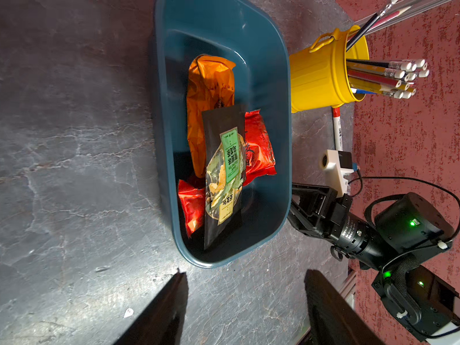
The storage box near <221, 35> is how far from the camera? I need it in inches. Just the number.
9.2

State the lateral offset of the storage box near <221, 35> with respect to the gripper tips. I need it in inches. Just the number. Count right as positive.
-1.2

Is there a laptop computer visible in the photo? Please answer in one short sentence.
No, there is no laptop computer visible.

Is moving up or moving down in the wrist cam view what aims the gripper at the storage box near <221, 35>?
up

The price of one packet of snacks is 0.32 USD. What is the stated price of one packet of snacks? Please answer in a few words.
0.32 USD per packet

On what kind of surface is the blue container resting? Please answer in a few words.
A worn, dark grey surface

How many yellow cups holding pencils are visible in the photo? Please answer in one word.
One

